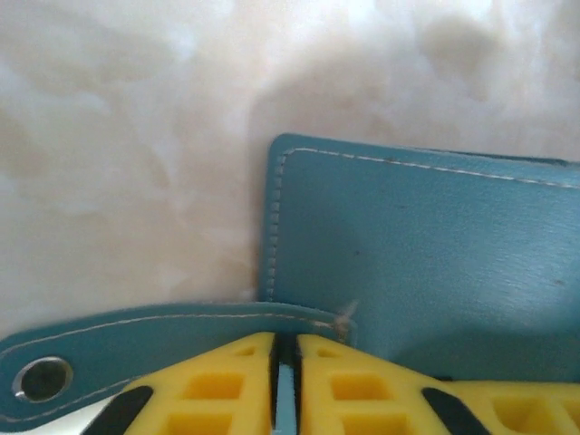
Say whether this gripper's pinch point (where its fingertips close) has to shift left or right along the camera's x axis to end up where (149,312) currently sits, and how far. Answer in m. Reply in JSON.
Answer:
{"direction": "left", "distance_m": 0.032}

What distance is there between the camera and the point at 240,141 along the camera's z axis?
8.3cm

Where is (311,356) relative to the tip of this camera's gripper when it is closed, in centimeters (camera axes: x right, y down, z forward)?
(0.5, -0.5, -1.8)

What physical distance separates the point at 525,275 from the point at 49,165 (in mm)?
98

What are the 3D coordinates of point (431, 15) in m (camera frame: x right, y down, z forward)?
(0.040, -0.055, 0.095)

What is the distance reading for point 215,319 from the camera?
87mm

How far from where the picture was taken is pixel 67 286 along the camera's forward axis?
0.248 ft

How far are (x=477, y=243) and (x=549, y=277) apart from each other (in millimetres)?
16

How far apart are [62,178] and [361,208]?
6.2 centimetres

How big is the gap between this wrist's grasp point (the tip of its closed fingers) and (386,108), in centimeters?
7.1

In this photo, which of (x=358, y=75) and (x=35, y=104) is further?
(x=358, y=75)

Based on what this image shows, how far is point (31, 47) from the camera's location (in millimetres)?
62

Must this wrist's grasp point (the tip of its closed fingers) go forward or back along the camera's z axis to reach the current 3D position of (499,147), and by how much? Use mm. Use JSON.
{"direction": "forward", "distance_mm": 29}

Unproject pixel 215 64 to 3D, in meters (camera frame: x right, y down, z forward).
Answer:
(-0.015, -0.033, 0.076)

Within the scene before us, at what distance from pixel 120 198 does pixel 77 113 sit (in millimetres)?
18

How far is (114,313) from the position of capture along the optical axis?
3.18 inches

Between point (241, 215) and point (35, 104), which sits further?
point (241, 215)

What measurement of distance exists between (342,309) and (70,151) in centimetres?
6.9

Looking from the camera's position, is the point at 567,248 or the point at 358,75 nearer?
the point at 567,248

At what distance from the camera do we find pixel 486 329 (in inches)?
3.12

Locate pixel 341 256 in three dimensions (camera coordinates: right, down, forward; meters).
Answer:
(0.013, 0.008, 0.084)

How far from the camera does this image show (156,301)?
8.5 cm

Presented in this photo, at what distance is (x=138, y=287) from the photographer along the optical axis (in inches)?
3.23

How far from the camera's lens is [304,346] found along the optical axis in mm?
81

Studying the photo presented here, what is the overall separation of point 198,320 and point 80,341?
0.03 m
